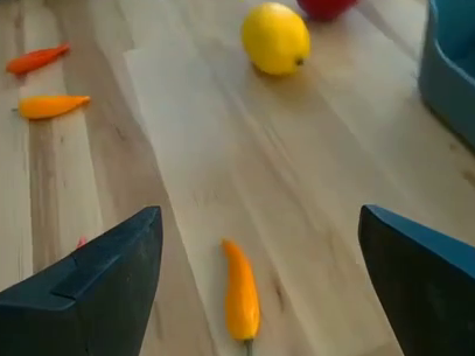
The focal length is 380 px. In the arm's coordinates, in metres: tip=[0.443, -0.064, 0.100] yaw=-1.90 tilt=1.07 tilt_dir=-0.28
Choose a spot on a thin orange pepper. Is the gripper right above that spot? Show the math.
Thin orange pepper: pixel (242, 297)
Spot straight below the gripper: (271, 332)
Error right in the image ≈ -0.014 m
Error up in the image ≈ 0.014 m
Image right, in the arm's axes = (cos(yaw), sin(yaw)) = (cos(-1.90), sin(-1.90)) = (-0.323, -0.946)
Image up, in the arm's axes = (-sin(yaw), cos(yaw)) = (0.946, -0.323)
Move = error right * image right + error up * image up = -0.014 * (-0.323, -0.946) + 0.014 * (0.946, -0.323) = (0.018, 0.009) m
Goal = tip + move = (0.443, -0.064) + (0.018, 0.009) = (0.461, -0.055) m
Distance to move = sqrt(0.018^2 + 0.009^2) = 0.02012 m
Lined up (within 0.02 m)? 0.02012 >= 0.02, so no
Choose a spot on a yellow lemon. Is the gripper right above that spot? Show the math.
Yellow lemon: pixel (276, 39)
Spot straight below the gripper: (271, 332)
Error right in the image ≈ 0.016 m
Error up in the image ≈ 0.195 m
Image right, in the arm's axes = (cos(yaw), sin(yaw)) = (cos(-1.90), sin(-1.90)) = (-0.323, -0.946)
Image up, in the arm's axes = (-sin(yaw), cos(yaw)) = (0.946, -0.323)
Move = error right * image right + error up * image up = 0.016 * (-0.323, -0.946) + 0.195 * (0.946, -0.323) = (0.179, -0.078) m
Goal = tip + move = (0.443, -0.064) + (0.179, -0.078) = (0.622, -0.142) m
Distance to move = sqrt(0.179^2 + (-0.078)^2) = 0.195 m
Lined up (within 0.02 m)? 0.195 >= 0.02, so no
